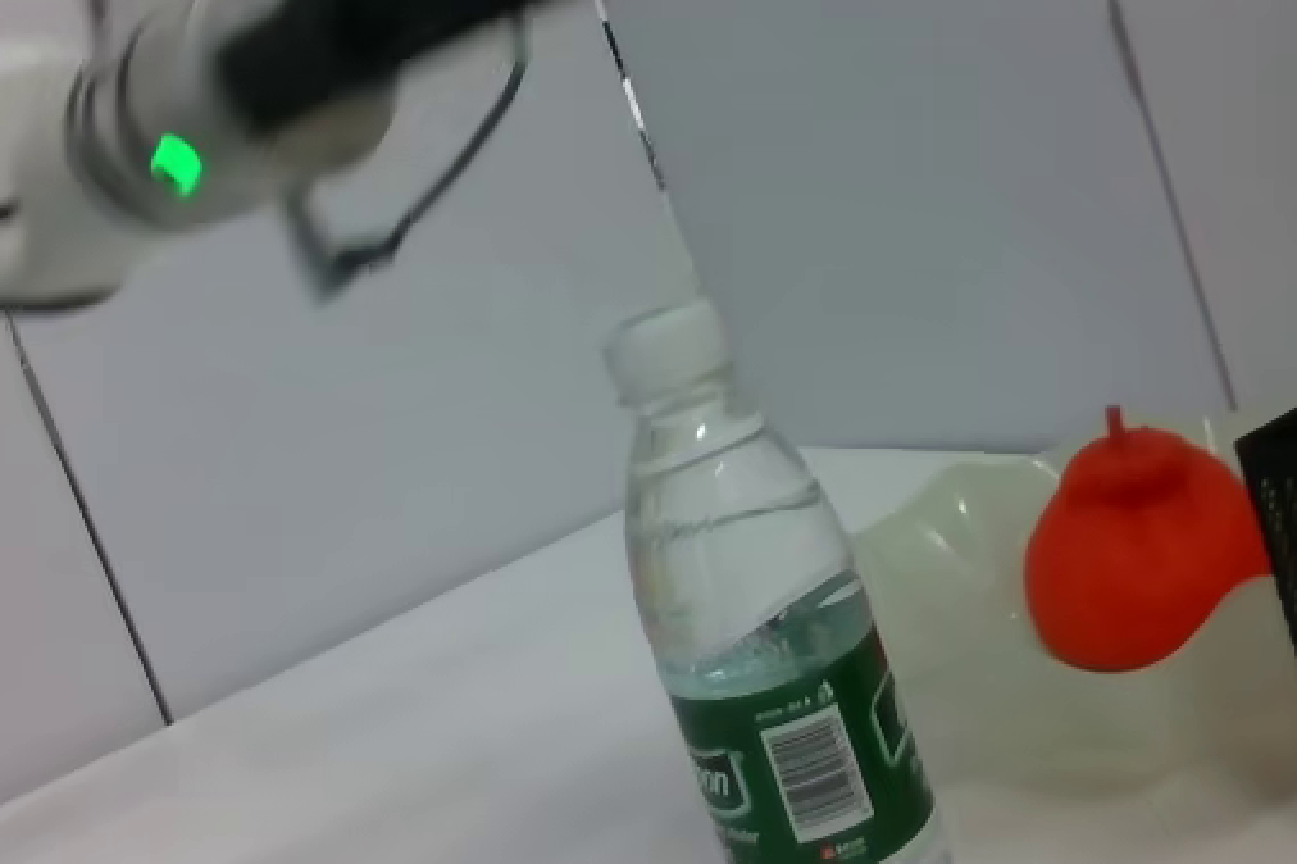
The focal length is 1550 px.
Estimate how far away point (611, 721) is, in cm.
63.6
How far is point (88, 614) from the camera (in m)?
0.846
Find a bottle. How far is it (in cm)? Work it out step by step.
Location: (754, 614)
Edge pixels: (656, 665), (865, 595)
Span in the image = sqrt((865 - 656)^2 + (665 - 595)^2) = 220 px
Actual span ≈ 5.8 cm
Distance = focal length * actual span / span in the image = 1550 * 5.8 / 220 = 40.9 cm
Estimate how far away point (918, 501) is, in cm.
59.1
